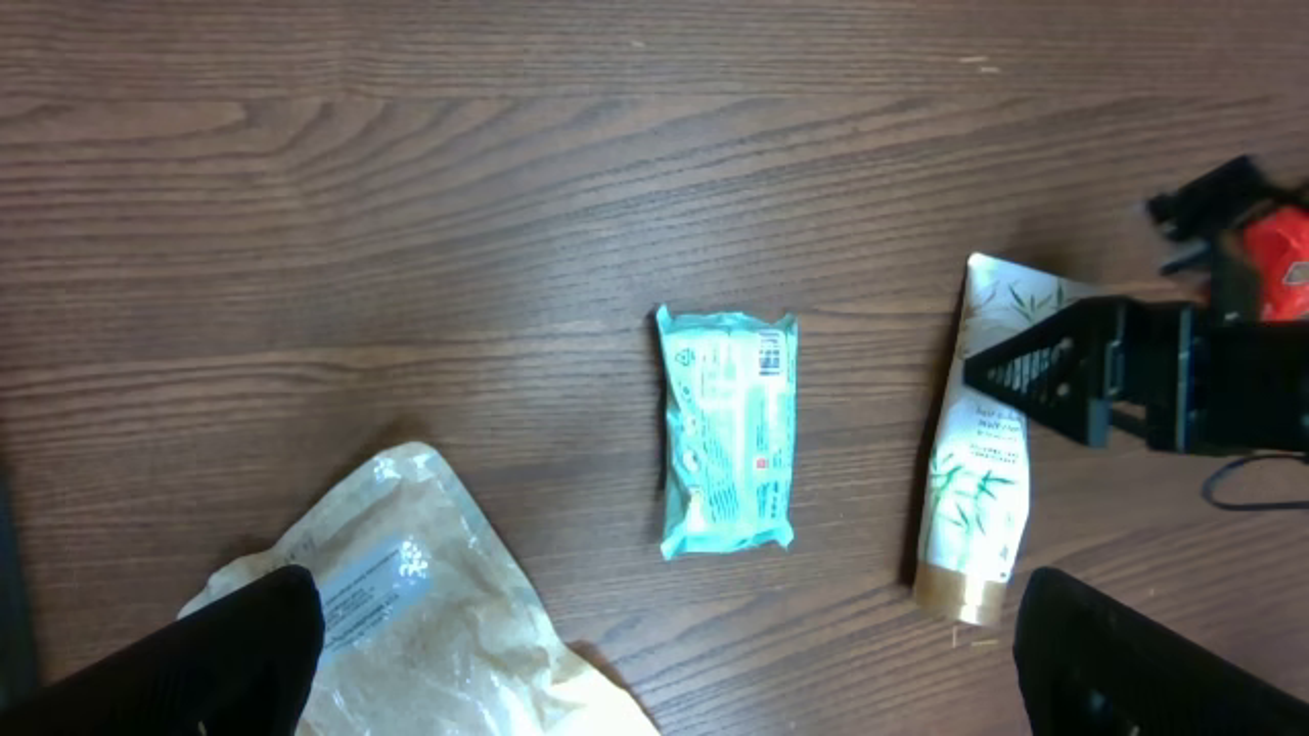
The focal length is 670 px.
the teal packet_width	2.7 in
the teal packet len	5.0 in
